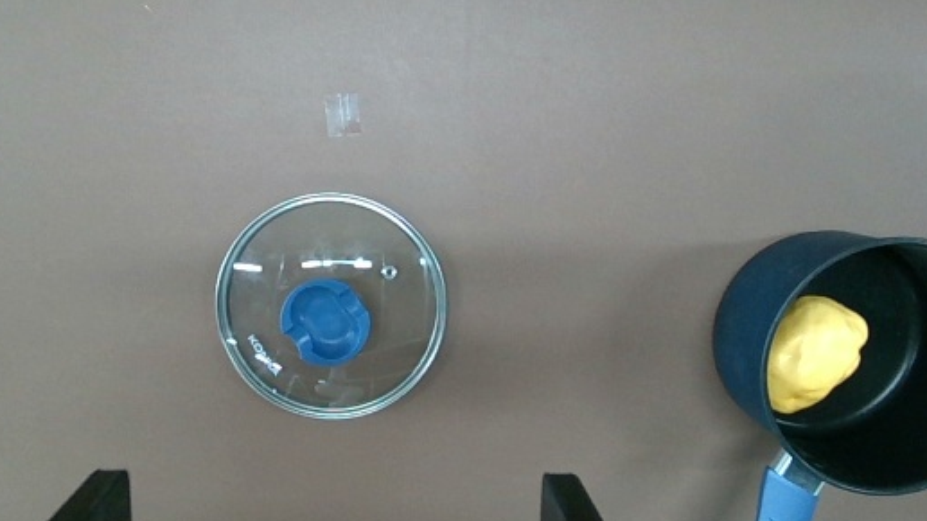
Q1. With the gripper opened to 10 inches, will the lid seen at (x=333, y=329) fit between the fingers? Format: JSON
A1. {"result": true}

Q2. How far back from the lens is the pot seen at (x=750, y=326)? I need it in inches. Format: JSON
A2. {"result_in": 18.4}

Q3. What is the Euclidean distance between the pot seen at (x=750, y=326) and the potato seen at (x=818, y=353)? I need it in inches. Format: JSON
A3. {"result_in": 2.1}

